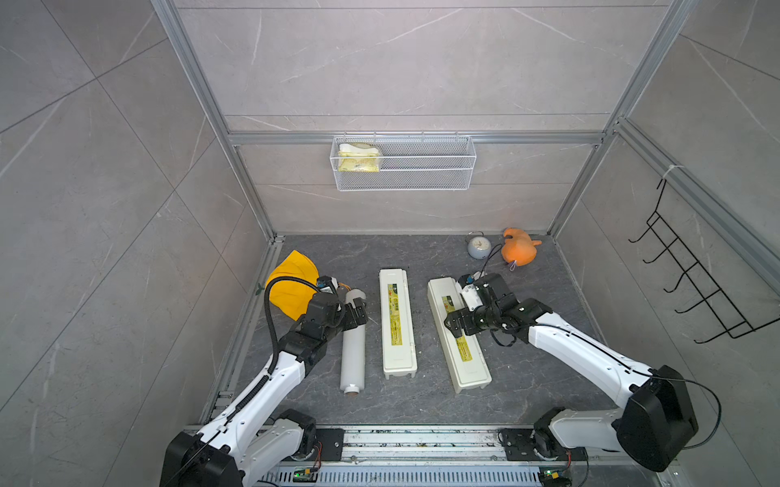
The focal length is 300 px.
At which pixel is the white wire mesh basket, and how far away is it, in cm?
(453, 166), 89.6 cm
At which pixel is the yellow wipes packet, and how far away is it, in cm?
(354, 157), 88.9 cm
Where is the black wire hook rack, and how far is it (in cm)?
(713, 302), 65.2 cm
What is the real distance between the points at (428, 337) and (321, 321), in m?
0.43
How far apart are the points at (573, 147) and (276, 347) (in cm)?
106.8
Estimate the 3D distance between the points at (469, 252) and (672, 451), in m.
0.80
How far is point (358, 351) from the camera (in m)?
0.87
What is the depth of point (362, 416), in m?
0.80
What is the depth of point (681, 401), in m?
0.42
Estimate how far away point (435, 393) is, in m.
0.84
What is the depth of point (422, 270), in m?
1.11
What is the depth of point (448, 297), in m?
0.93
